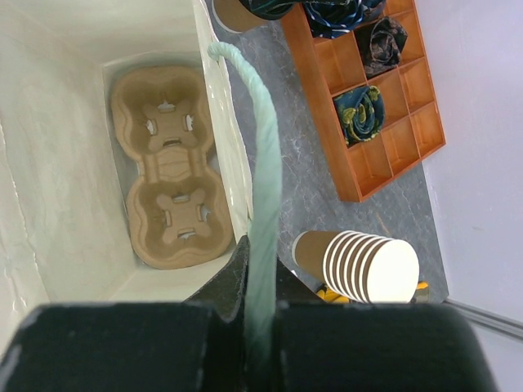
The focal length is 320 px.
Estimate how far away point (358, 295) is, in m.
0.377
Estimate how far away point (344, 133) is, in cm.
49.4
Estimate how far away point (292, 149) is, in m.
0.501
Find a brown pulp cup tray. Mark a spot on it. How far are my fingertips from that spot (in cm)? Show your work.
Where the fingertips would meet: at (255, 241), depth ≈ 14.9 cm
Brown pulp cup tray: at (158, 102), depth ≈ 34.9 cm
Ahead = object depth − fingertip depth = 34.9 − 14.9 = 20.0 cm
Right of the fingertips ≈ -10.9 cm
Down from the fingertips ≈ -12.4 cm
Straight-line distance = √(ahead² + right² + down²) = √(20.0² + (-10.9)² + (-12.4)²) = 25.9 cm
